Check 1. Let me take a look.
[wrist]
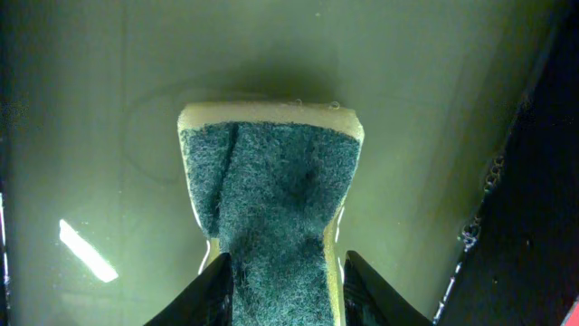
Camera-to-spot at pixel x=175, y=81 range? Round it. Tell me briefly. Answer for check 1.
Roughly 10 centimetres from the viewpoint.
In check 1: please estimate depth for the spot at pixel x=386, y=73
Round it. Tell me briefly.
Its depth is about 10 centimetres.
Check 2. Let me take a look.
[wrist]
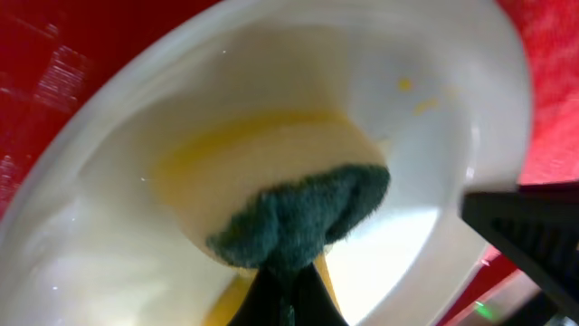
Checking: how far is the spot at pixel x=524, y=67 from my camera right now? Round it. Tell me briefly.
About 13 centimetres from the camera.
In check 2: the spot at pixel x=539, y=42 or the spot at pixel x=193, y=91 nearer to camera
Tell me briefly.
The spot at pixel x=193, y=91, by the look of it.
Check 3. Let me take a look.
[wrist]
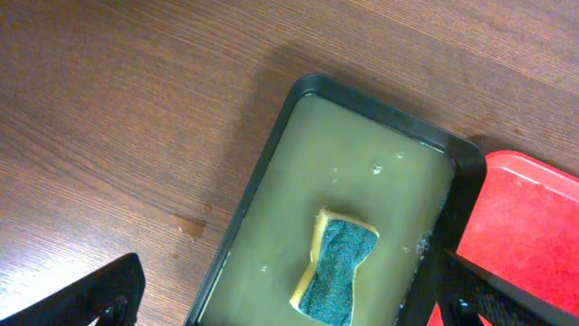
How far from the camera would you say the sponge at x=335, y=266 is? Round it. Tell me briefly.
I'd estimate 26 centimetres.
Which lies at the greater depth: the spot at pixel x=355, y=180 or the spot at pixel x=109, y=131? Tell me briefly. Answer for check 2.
My answer is the spot at pixel x=355, y=180.
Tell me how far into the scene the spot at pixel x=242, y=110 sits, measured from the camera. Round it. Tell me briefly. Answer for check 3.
Maybe 29 centimetres.
